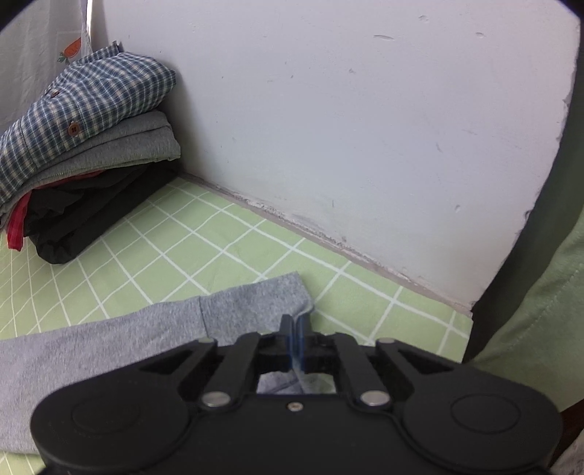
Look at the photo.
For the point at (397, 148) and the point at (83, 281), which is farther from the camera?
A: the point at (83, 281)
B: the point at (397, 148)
A

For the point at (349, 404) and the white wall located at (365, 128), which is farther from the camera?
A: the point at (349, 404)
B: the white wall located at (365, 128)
B

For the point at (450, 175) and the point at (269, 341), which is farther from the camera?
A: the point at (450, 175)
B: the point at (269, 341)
A

